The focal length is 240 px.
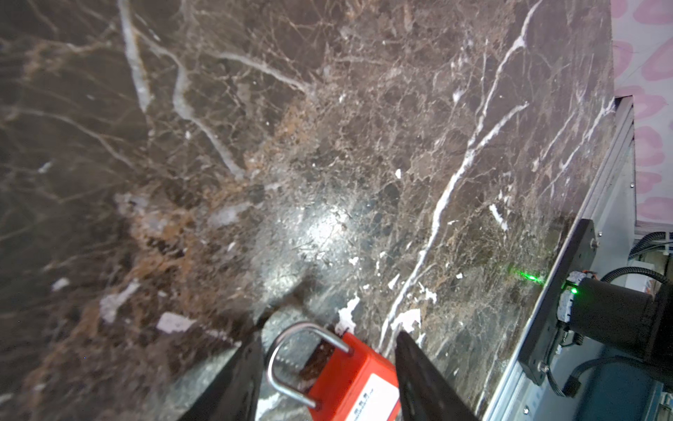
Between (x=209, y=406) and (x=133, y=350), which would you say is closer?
(x=209, y=406)

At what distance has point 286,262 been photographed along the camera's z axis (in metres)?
0.11

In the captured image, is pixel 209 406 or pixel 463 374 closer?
pixel 209 406

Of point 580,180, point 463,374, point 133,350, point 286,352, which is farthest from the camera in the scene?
point 580,180

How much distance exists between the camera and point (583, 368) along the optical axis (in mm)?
273

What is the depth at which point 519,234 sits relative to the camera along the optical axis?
22.3cm

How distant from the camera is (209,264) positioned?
0.09m

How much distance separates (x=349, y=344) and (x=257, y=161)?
96mm

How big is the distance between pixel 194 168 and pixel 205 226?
0.02 m

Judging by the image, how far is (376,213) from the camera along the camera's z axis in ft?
0.42

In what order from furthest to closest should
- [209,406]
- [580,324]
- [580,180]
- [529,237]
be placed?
1. [580,180]
2. [580,324]
3. [529,237]
4. [209,406]

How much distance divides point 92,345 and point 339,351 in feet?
0.33

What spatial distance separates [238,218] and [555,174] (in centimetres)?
32.0

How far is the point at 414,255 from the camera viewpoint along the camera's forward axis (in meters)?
0.15

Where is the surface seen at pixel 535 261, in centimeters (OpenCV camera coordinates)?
(22.3, 5.2, 25.2)

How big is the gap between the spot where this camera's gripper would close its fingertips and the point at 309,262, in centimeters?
3.4

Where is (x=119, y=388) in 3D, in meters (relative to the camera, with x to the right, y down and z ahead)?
(-0.072, 0.058, 0.081)

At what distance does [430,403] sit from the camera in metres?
0.06

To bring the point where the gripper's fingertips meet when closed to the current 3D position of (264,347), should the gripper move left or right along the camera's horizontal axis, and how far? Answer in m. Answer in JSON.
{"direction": "left", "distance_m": 0.028}

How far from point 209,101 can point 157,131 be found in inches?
0.76

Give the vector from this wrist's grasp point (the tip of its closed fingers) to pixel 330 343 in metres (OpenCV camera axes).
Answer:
(0.002, 0.010, 0.022)

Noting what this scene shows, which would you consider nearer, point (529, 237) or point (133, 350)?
point (133, 350)

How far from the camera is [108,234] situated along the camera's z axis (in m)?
0.07

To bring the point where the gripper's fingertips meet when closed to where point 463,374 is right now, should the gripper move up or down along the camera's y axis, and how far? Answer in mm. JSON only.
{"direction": "down", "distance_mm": 82}

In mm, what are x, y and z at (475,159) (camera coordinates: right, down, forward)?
(107, -35, 170)

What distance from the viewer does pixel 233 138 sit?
0.292 feet

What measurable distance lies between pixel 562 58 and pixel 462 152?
6.74 inches
